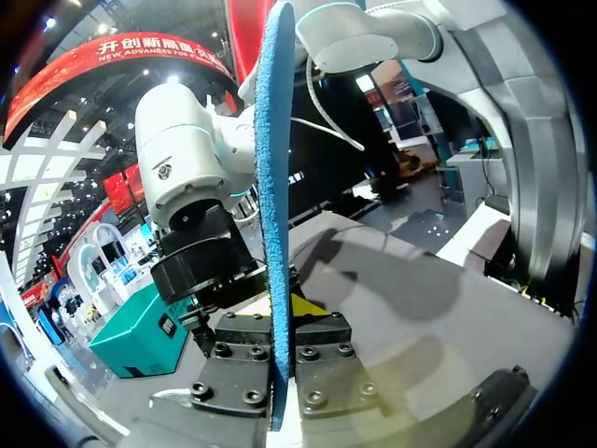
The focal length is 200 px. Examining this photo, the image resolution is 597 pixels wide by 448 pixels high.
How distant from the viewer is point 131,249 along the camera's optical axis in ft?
13.055

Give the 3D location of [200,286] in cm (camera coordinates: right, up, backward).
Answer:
(-5.4, -3.8, -10.5)

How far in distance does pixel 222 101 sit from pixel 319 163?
5.970m

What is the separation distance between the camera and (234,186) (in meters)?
0.286

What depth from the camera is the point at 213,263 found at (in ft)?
0.381

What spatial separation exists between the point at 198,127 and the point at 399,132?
553.5 cm

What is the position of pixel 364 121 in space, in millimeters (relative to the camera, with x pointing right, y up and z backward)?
(965, 1312, -2218)

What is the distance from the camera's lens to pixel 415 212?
6.504ft

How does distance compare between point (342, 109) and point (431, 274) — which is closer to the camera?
point (431, 274)

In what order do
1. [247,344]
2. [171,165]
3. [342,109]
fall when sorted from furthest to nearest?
[342,109] → [171,165] → [247,344]

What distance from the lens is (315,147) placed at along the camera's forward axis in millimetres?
2184

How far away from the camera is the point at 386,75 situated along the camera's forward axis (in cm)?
371.5

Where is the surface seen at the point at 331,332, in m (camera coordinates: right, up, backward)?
(0.018, -0.049, -0.076)

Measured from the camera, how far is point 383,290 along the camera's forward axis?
31.2 centimetres

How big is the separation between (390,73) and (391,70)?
0.307ft

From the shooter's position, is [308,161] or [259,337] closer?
[259,337]

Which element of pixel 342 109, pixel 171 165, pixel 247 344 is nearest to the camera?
pixel 247 344

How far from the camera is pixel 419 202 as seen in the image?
84.37 inches

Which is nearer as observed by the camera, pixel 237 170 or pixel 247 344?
pixel 247 344

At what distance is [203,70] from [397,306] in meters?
5.593

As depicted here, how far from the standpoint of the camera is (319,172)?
2.278 meters

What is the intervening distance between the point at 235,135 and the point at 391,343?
14.21 inches

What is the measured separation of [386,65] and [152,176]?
5.983 metres
